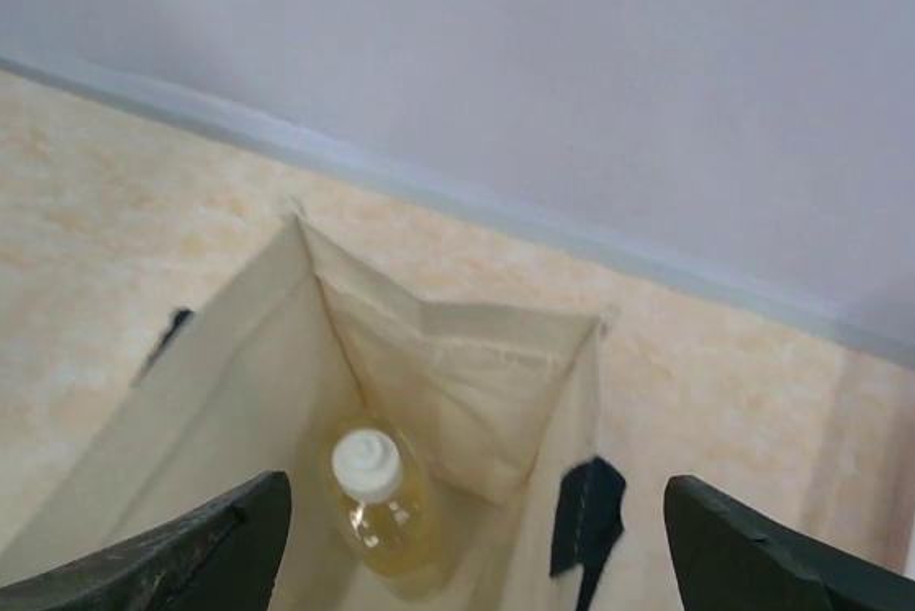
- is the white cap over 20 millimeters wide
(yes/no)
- Yes.
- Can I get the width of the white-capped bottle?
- Maybe 47 millimeters.
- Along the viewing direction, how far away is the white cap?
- Close to 283 millimeters.
